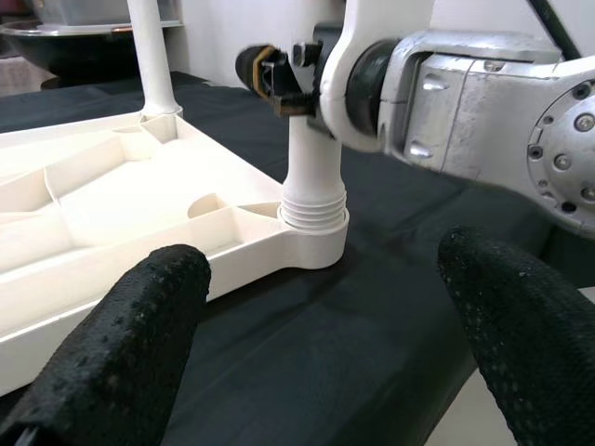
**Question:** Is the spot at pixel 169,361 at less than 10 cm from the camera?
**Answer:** Yes

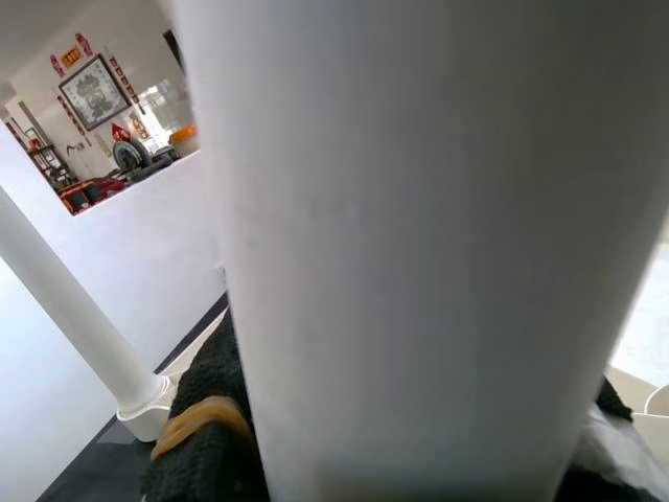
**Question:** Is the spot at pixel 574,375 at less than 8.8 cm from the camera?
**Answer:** Yes

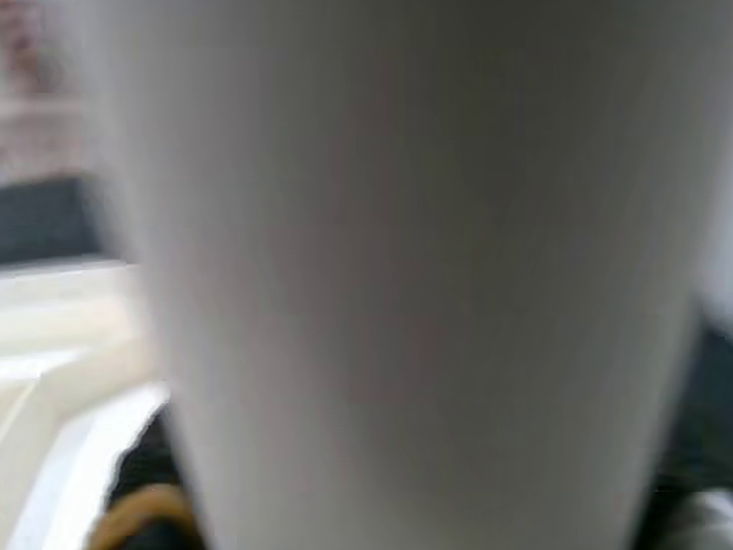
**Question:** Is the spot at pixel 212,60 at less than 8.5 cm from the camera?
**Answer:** Yes

